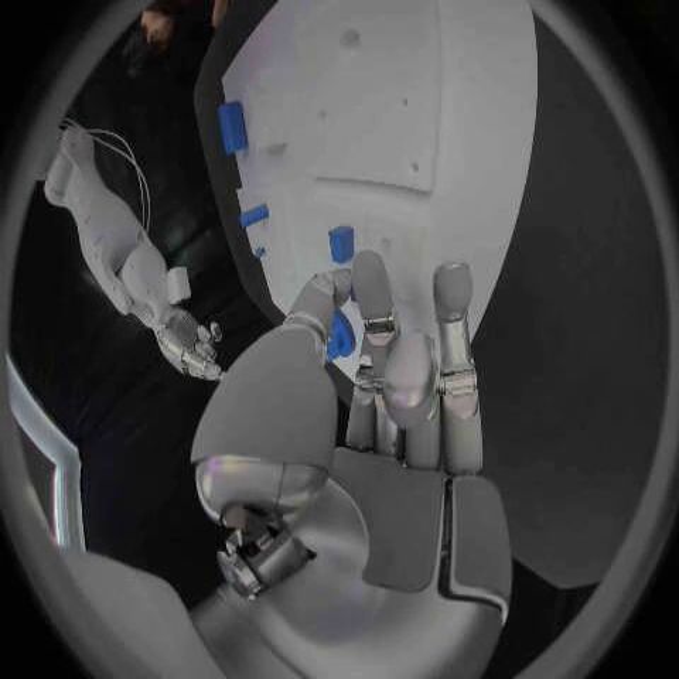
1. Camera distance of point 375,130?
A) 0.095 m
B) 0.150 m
A)
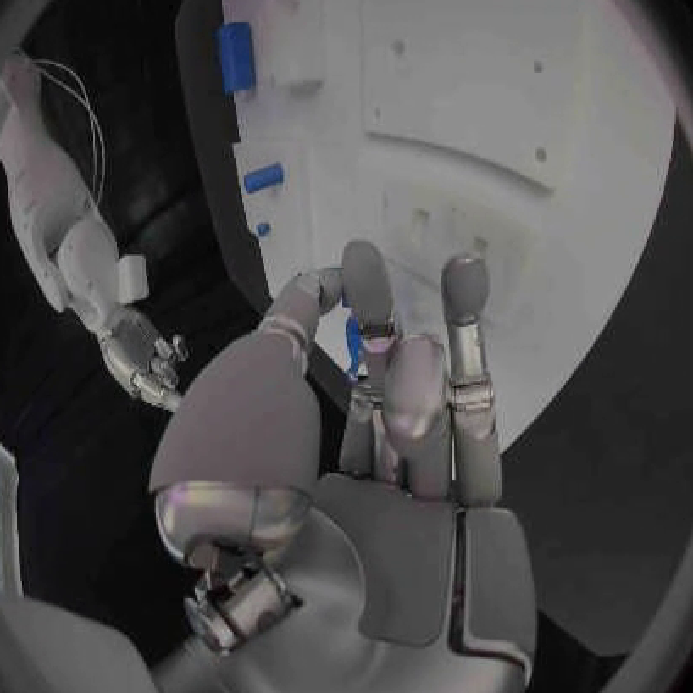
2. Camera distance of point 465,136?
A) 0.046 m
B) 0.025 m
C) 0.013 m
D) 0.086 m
D)
